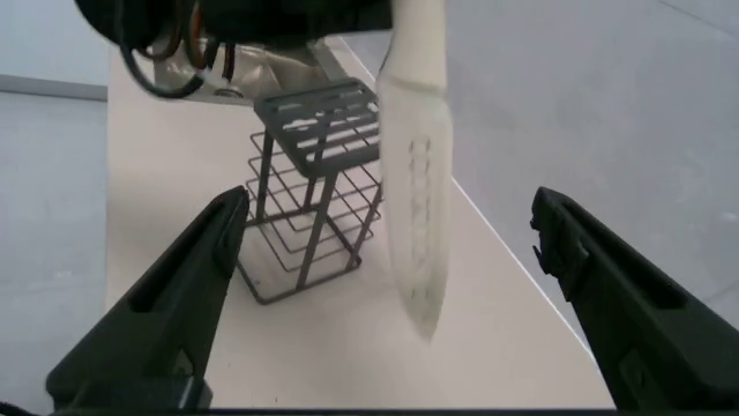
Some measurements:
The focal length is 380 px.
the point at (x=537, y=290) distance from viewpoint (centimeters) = 52.5
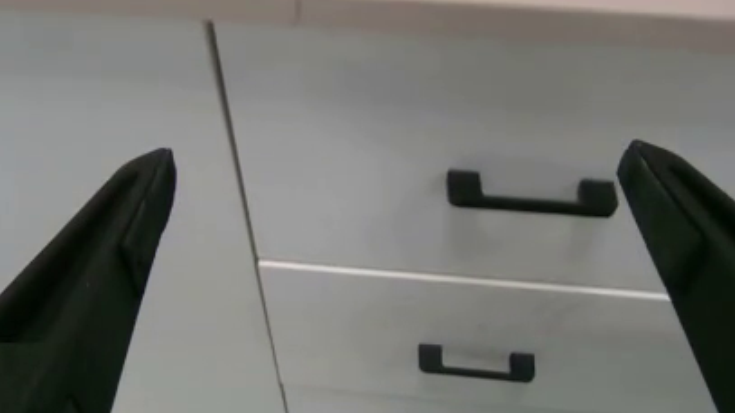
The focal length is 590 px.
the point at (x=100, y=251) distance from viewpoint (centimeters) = 9.5
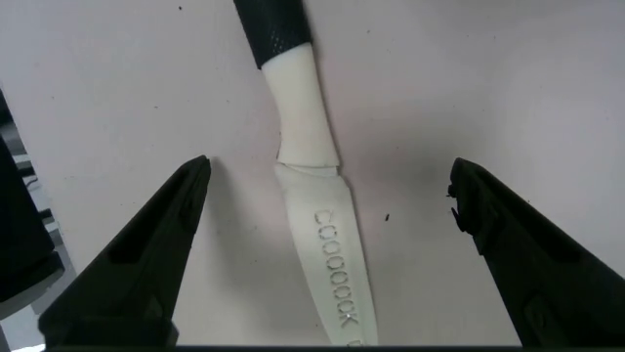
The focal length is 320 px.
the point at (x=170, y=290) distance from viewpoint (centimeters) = 8.5
